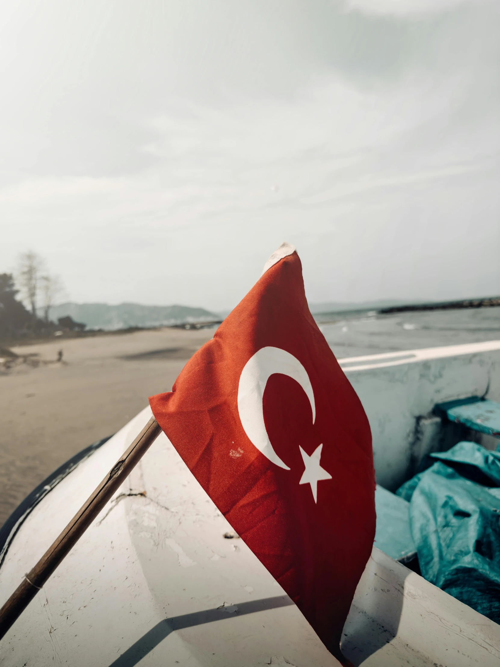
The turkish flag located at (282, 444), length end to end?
I'd guess 420 mm.

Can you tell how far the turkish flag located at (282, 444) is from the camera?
The turkish flag located at (282, 444) sits about 436 mm away.

